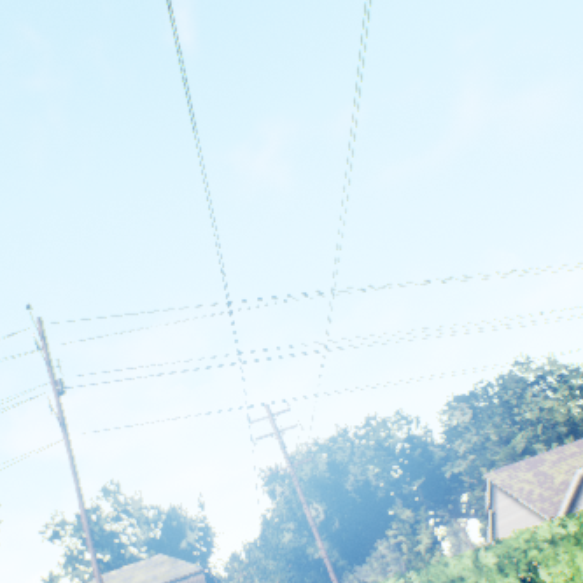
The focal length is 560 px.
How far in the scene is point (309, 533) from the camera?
71.6 metres

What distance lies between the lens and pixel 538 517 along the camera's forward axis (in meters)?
35.9

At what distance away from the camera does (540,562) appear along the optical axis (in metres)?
23.4

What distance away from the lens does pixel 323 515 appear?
64.6 m

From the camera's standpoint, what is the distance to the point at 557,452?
41209 mm

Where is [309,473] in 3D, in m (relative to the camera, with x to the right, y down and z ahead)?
(2.05, 23.58, 67.97)

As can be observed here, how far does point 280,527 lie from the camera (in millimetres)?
67215

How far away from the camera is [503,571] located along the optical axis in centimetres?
2325

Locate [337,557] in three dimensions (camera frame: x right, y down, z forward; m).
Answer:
(5.43, 32.55, 63.32)

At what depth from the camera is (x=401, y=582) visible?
22537 mm

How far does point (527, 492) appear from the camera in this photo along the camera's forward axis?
36964 mm

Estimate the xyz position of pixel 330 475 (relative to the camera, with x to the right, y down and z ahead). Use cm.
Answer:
(506, 2567, 7346)

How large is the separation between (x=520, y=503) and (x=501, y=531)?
5138 millimetres
